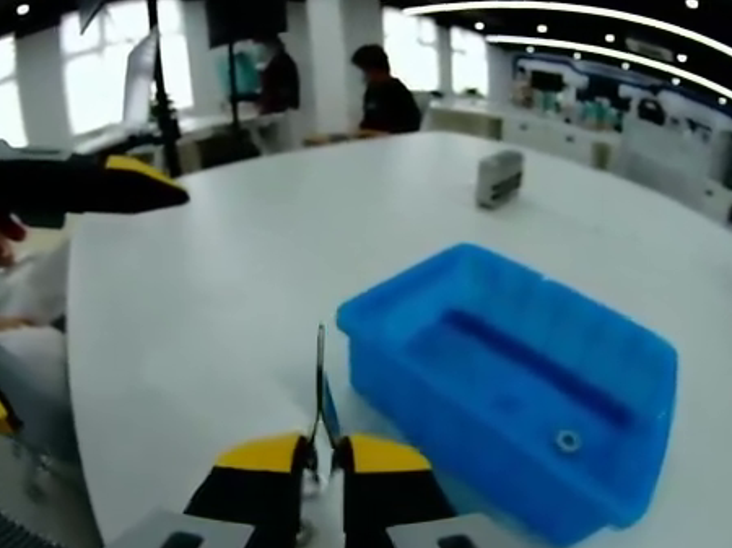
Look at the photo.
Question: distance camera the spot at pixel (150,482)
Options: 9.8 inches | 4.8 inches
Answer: 4.8 inches

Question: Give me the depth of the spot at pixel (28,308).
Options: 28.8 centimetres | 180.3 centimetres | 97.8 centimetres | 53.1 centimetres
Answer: 53.1 centimetres

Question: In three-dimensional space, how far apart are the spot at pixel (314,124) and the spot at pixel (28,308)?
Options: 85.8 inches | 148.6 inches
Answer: 148.6 inches

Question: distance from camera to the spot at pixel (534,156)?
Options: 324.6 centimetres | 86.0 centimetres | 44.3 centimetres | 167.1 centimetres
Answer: 86.0 centimetres

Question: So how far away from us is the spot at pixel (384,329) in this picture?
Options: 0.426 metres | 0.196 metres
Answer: 0.196 metres

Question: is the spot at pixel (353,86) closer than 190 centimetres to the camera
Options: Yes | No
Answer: No

